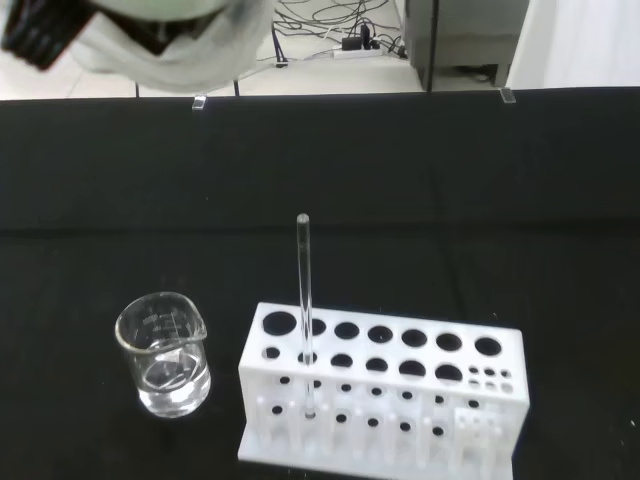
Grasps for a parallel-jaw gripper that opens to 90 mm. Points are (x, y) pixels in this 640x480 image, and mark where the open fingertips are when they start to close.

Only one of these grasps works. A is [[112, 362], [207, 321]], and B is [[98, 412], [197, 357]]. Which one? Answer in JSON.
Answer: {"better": "A", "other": "finger_hits_object"}

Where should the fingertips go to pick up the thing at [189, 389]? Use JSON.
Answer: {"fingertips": [[110, 359], [214, 325]]}

